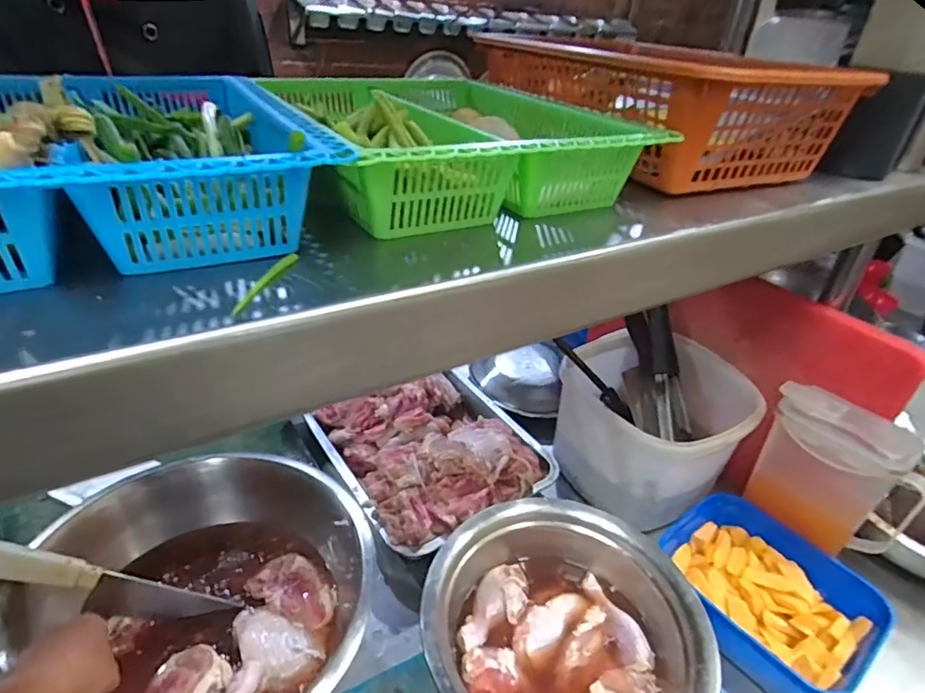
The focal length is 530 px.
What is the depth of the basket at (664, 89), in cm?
48.9
